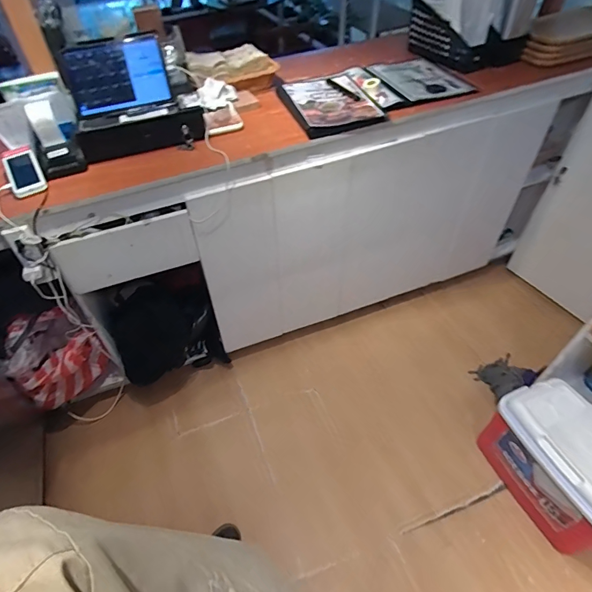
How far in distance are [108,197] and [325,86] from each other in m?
0.755

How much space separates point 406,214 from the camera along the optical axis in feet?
4.948

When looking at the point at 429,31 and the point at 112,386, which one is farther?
the point at 112,386

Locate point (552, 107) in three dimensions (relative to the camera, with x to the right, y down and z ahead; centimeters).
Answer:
(82.7, -61.6, 137.7)

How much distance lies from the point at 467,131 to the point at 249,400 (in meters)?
1.229

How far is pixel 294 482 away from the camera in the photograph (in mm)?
1437

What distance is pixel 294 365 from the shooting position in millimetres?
1667

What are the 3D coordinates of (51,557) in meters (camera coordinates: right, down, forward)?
(-0.085, 0.090, 0.130)

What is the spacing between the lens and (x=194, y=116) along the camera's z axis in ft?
3.475

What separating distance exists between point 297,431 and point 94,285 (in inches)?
36.05

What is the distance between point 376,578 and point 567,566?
562 millimetres

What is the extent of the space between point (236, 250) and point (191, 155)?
327 millimetres

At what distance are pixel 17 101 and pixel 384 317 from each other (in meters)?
1.543

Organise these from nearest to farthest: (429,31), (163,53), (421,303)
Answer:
(163,53) → (429,31) → (421,303)

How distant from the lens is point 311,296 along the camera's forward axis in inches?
64.13

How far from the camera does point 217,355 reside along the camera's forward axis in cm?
165.0

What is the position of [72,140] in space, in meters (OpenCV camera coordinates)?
(-0.600, -0.414, 1.003)

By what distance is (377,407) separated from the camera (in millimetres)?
1596

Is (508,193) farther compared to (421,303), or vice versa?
(421,303)

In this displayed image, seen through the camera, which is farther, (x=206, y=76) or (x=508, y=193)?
(x=508, y=193)

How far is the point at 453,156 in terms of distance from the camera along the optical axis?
1.374m

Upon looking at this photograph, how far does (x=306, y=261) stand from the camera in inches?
58.28

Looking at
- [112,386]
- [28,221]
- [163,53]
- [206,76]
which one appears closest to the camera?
[28,221]
